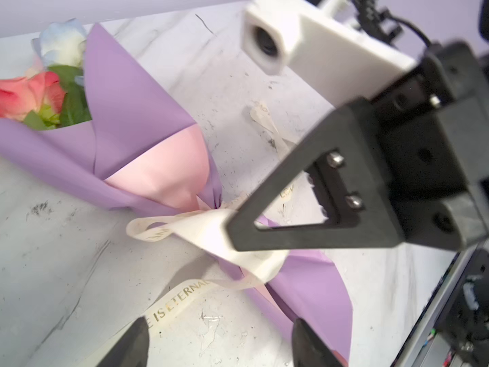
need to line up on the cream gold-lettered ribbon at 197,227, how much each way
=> left by 0.5 inches; up by 0.7 inches
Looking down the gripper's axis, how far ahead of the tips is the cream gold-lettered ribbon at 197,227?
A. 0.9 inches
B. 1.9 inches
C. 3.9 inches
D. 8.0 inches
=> B
